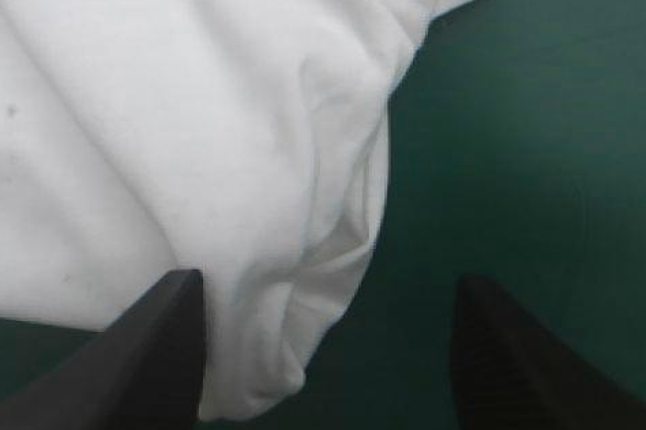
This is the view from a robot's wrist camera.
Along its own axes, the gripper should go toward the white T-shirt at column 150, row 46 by 1 inch to the left and 2 inches up.
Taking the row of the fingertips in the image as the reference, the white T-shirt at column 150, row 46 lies above it.
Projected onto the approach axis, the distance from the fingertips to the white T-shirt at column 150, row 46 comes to 1 inch.
